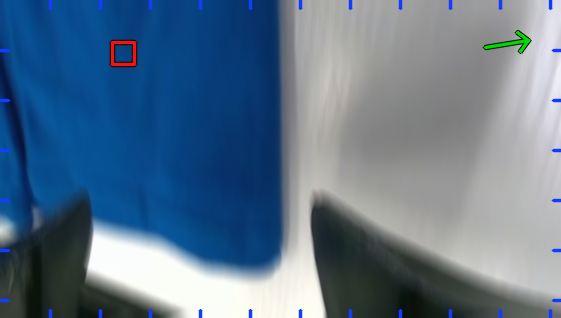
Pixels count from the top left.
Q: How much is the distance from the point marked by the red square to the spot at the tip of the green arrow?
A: 13.0 cm
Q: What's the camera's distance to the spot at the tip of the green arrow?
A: 12.6 cm
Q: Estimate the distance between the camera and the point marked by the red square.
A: 16.8 cm
